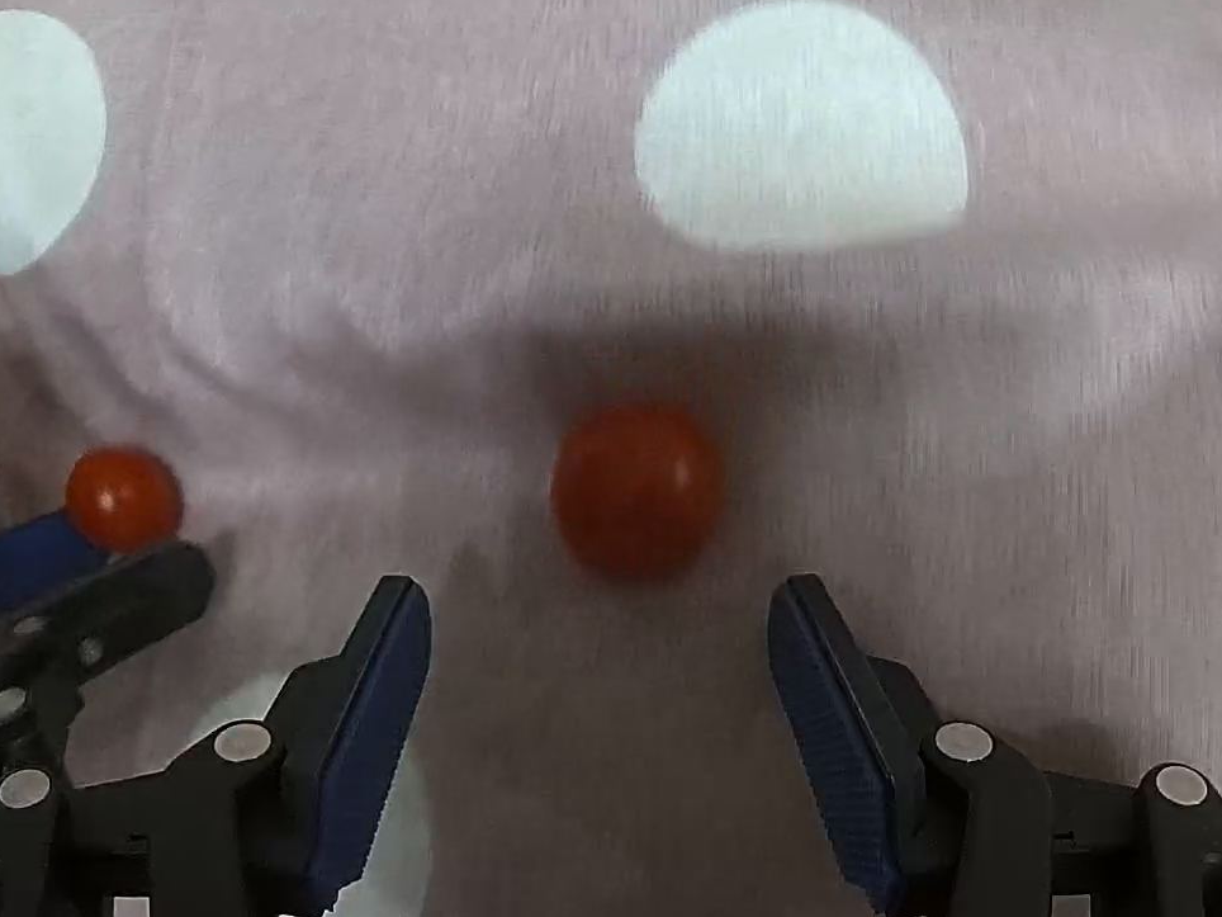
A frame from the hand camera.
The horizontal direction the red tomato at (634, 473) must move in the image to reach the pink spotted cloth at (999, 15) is right.
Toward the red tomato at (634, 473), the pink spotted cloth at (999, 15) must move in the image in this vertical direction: down.
